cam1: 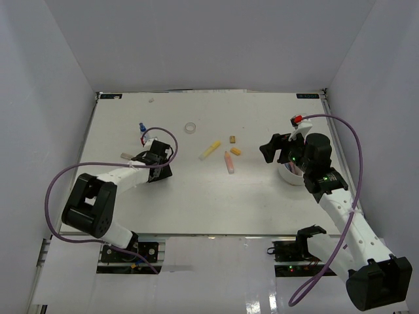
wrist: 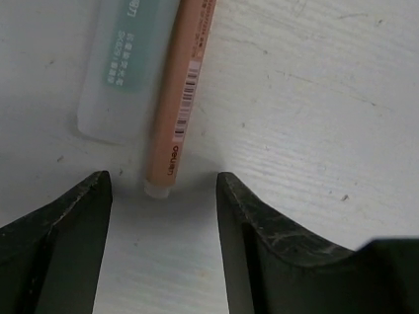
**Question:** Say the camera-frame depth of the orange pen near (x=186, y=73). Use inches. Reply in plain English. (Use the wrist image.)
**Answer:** The orange pen near (x=186, y=73) lies at roughly 5.1 inches from the camera.

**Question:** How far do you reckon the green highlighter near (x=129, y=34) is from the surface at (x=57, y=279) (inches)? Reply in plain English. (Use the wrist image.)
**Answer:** Between the green highlighter near (x=129, y=34) and the surface at (x=57, y=279), the distance is 3.0 inches.

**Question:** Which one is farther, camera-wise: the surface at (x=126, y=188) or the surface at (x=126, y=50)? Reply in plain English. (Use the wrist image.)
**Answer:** Of the surface at (x=126, y=188) and the surface at (x=126, y=50), the one sitting further away is the surface at (x=126, y=188).

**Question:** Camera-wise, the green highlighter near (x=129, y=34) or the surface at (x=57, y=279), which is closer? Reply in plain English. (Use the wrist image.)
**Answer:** Checking the green highlighter near (x=129, y=34) against the surface at (x=57, y=279), the one with less depth is the surface at (x=57, y=279).

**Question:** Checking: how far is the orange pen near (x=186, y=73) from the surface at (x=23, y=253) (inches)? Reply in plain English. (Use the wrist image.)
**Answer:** The real-world distance between the orange pen near (x=186, y=73) and the surface at (x=23, y=253) is approximately 3.2 inches.

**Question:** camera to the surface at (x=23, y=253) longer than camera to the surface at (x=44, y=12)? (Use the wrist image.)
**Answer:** No

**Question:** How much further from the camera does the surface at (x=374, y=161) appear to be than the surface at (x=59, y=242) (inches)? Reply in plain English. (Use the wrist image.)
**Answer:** Relative to the camera, the surface at (x=374, y=161) is deeper than the surface at (x=59, y=242) by 2.9 inches.

